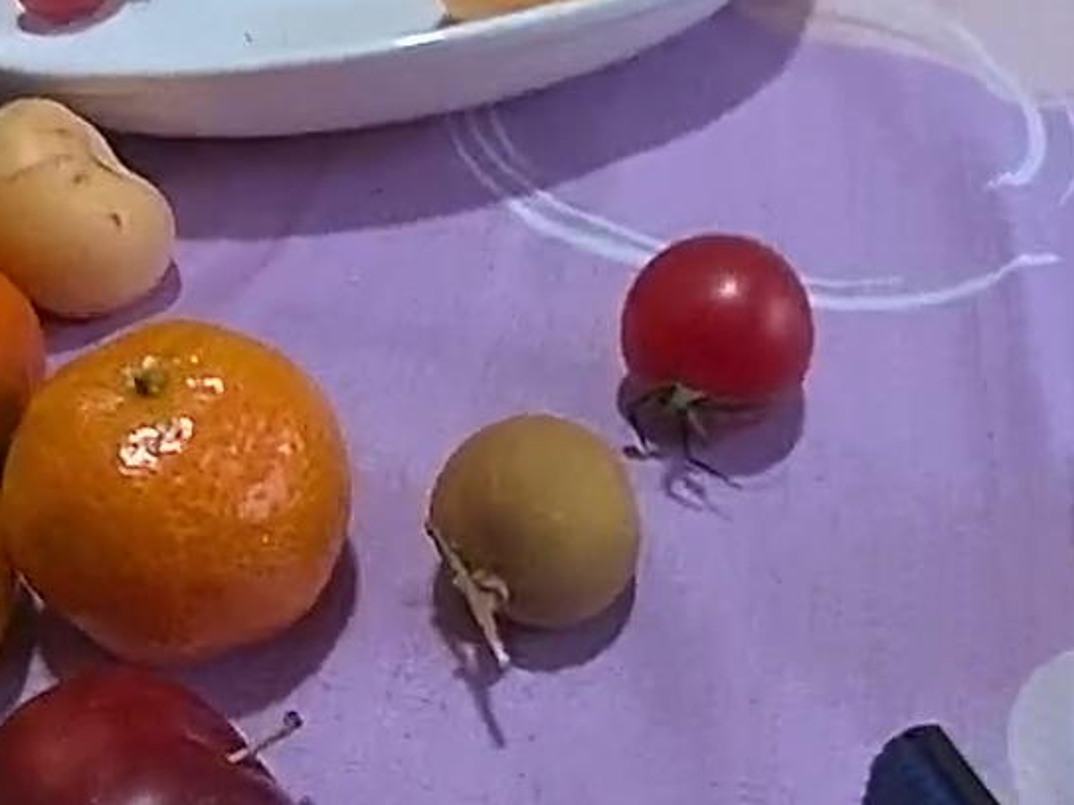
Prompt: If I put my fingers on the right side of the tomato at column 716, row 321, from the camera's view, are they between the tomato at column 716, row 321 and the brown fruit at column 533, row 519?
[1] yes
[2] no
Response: 2

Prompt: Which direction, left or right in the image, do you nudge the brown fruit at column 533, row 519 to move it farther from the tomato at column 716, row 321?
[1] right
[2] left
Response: 2

